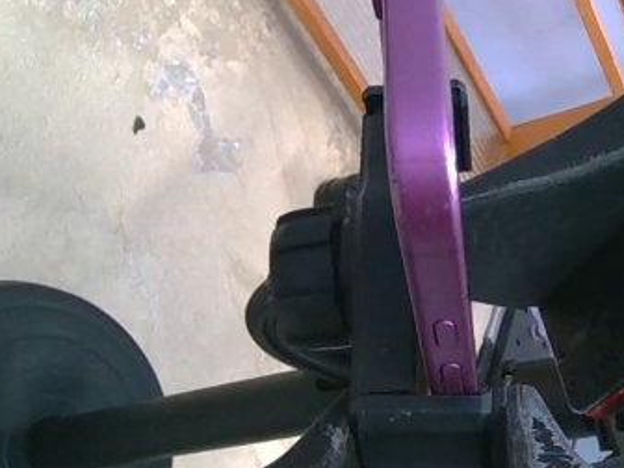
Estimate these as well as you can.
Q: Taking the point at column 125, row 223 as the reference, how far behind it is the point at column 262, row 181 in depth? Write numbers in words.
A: Seventy-eight millimetres
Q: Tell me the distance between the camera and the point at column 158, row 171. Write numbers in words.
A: Three hundred sixty-seven millimetres
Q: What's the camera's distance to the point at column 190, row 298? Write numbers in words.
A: Three hundred sixty-three millimetres
